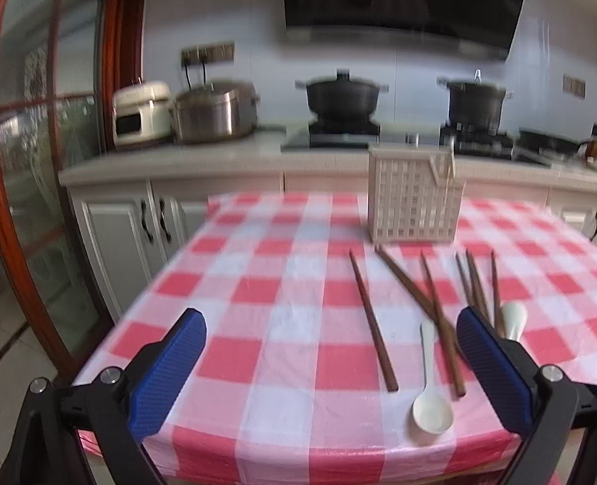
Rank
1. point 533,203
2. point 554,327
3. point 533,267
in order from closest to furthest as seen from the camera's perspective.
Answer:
point 554,327 → point 533,267 → point 533,203

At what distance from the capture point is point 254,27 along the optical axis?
3.365ft

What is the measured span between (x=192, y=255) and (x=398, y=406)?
37.5 cm

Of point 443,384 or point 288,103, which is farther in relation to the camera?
point 288,103

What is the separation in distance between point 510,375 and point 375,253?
389 mm

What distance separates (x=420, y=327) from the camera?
0.298 meters

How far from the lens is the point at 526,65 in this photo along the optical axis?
2.993 feet

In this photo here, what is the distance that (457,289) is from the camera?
0.350 m

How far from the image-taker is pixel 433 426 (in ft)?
0.598

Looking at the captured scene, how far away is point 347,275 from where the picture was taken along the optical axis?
1.318ft

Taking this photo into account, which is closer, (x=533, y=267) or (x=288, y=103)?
(x=533, y=267)

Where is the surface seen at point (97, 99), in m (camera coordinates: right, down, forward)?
(-0.943, -0.624, 1.050)

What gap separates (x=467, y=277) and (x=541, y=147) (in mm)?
957

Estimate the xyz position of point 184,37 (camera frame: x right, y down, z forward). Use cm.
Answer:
(-54.1, -89.8, 106.4)

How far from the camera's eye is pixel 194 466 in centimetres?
19.8

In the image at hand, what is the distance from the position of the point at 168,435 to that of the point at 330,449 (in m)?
0.132

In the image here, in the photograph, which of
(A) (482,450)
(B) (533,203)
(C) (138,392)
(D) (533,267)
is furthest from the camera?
(B) (533,203)

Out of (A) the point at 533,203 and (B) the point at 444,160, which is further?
(A) the point at 533,203

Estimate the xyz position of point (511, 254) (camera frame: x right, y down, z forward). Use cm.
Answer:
(34.9, 2.5, 41.4)

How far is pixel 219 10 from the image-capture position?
995 mm

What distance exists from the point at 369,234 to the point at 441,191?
0.136 metres

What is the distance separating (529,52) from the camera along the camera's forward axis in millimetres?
877

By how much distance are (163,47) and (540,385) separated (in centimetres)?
155.8
